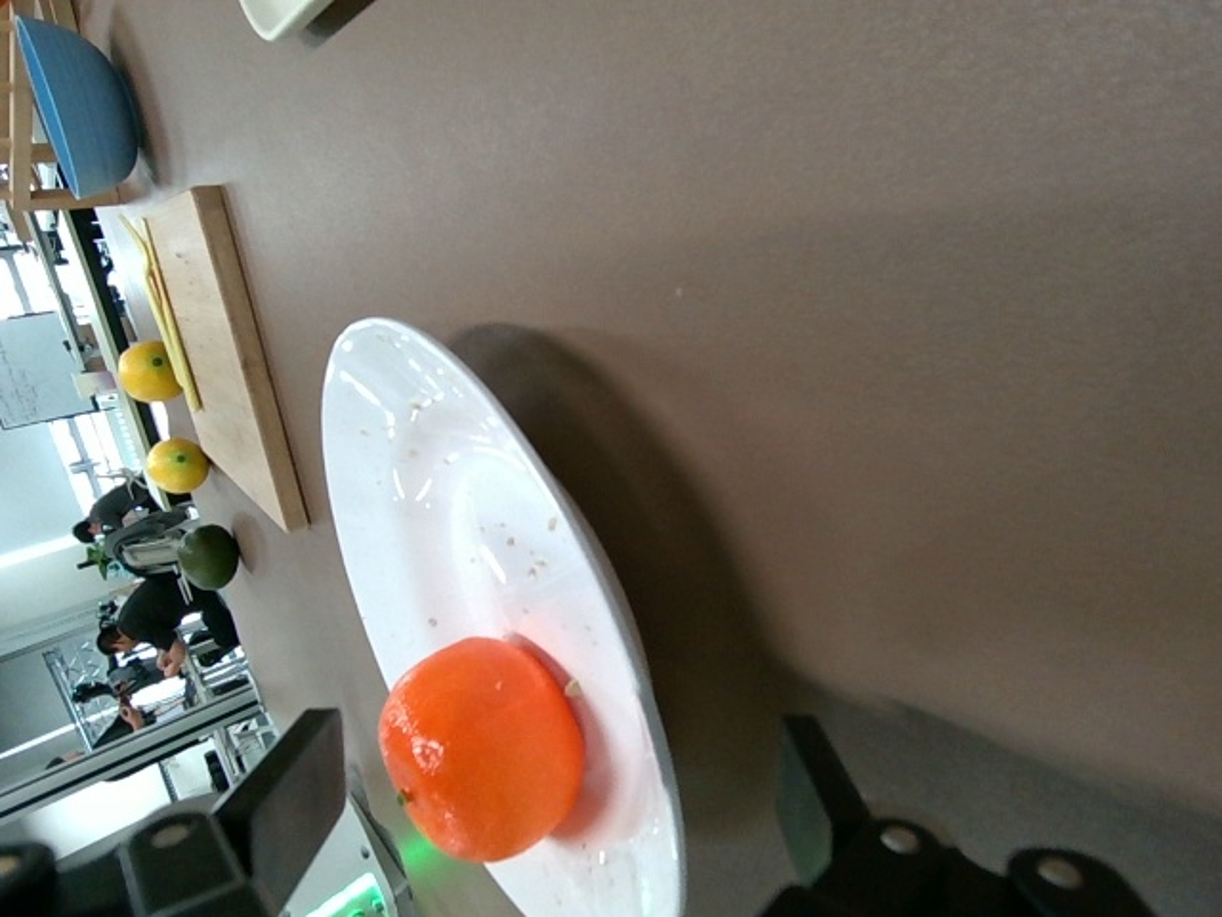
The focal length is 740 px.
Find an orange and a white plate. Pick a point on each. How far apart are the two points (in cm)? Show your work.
Orange: pixel (478, 730), depth ≈ 22.7 cm
White plate: pixel (464, 543), depth ≈ 27.7 cm
Gap across the image ≈ 5.4 cm
Depth gap = 27.7 − 22.7 = 5.0 cm
Straight-line distance = √(gap across the image² + depth gap²) = √(5.4² + 5.0²) = 7.4 cm
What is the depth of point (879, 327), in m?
0.126
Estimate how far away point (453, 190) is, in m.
0.226
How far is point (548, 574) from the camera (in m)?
0.235
